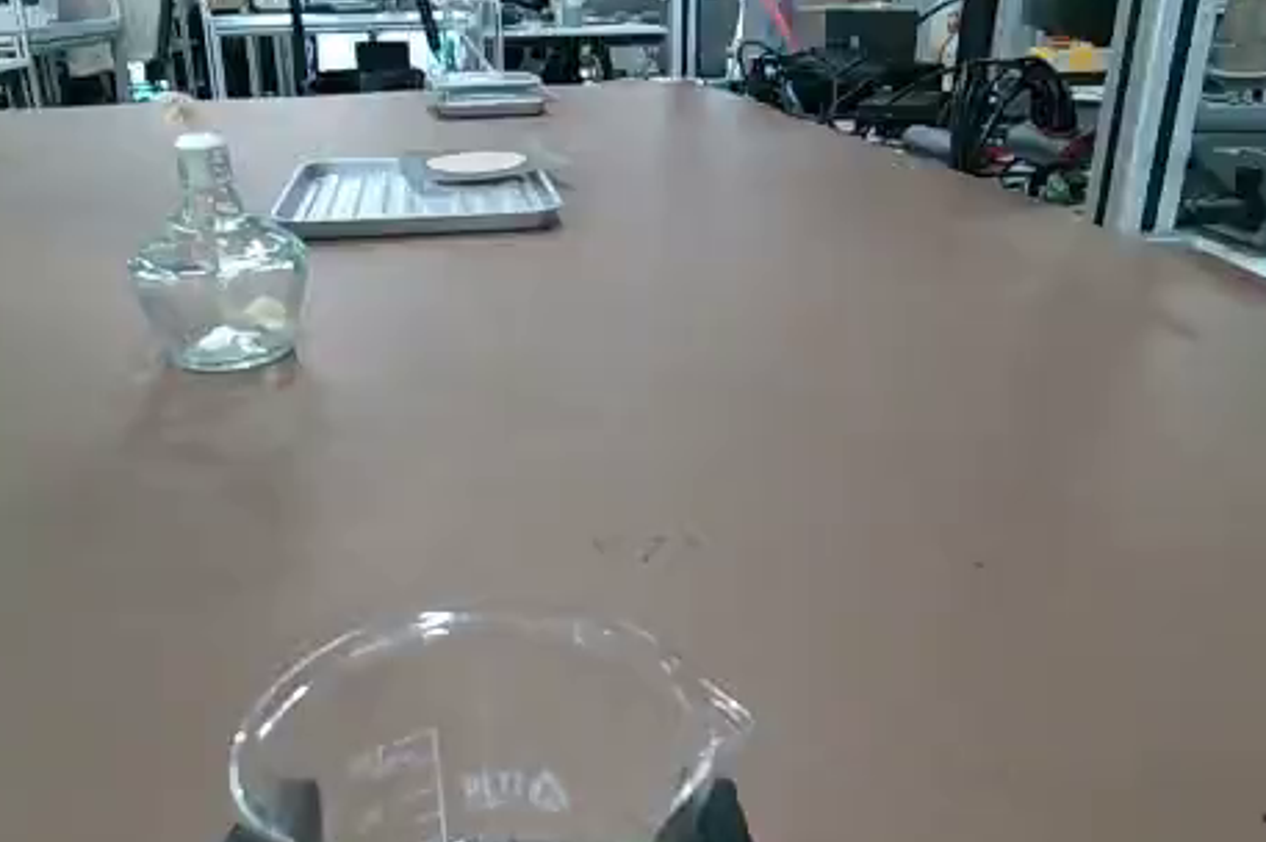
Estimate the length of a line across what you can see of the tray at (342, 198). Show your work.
Physical size ≈ 20.5 cm
Edge pixels: (277, 202), (554, 189)
Apparent size = sqrt((554 - 277)^2 + (202 - 189)^2) = 277 px
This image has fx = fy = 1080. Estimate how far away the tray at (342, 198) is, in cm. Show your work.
Distance from the camera = focal length * physical size / apparent size = 1080 * 20.5 / 277 = 79.9 cm
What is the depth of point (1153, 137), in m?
0.637
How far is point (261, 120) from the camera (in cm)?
135.8
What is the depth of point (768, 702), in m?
0.250
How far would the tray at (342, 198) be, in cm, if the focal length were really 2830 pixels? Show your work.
Distance from the camera = focal length * physical size / apparent size = 2830 * 20.5 / 277 = 209.4 cm
